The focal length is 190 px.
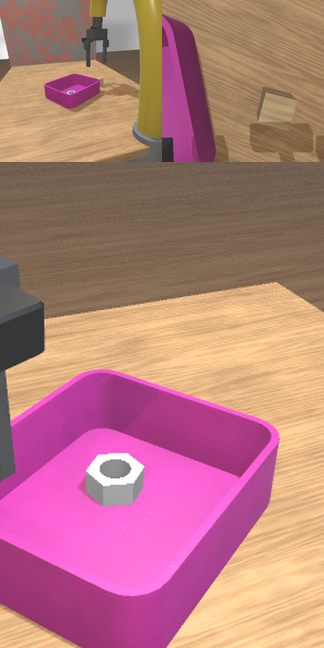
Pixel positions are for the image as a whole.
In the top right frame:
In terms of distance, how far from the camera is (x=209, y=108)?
0.222 meters

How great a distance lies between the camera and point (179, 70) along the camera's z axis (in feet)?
0.513

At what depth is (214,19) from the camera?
205 mm

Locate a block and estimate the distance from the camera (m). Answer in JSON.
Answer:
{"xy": [276, 108], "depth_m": 0.187}

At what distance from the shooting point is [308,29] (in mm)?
204

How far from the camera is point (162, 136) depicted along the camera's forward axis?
0.227 m

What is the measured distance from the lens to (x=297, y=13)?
201 millimetres

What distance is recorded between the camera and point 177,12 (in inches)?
8.09
